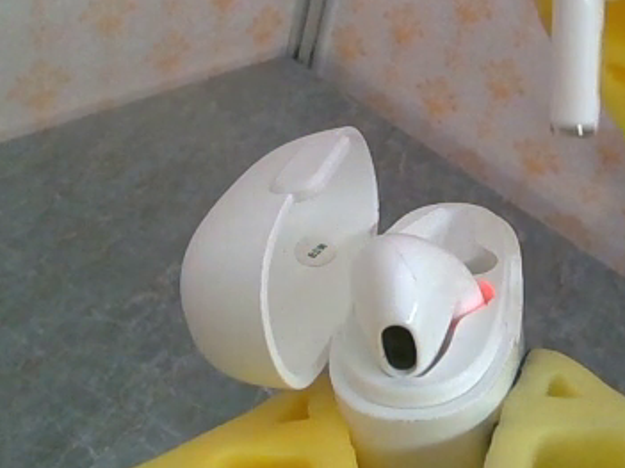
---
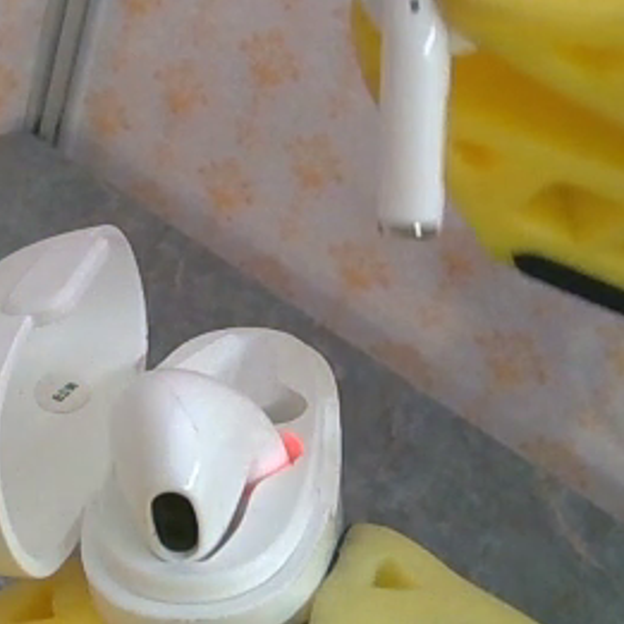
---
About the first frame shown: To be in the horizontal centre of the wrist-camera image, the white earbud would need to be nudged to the left.
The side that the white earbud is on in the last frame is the left.
